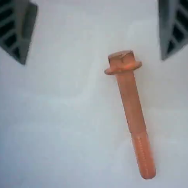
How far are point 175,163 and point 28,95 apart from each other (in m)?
0.19

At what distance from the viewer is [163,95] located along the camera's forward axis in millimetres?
216

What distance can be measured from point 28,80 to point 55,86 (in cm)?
3.2

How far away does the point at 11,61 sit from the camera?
21.4 centimetres

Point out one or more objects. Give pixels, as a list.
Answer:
- copper bolt (130,114)

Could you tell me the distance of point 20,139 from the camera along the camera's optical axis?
0.20m

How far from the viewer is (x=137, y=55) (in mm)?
223

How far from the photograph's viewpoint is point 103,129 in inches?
8.20

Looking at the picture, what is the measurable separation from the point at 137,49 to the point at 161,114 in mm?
85

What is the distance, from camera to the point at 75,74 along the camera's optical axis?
0.707 feet

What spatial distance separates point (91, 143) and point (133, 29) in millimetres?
151

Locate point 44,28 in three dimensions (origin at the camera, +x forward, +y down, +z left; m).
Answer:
(0.221, -0.081, 0.061)

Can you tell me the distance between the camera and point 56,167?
0.20 metres

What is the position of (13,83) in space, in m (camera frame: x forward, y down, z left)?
(0.210, -0.013, 0.094)

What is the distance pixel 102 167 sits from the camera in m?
0.20
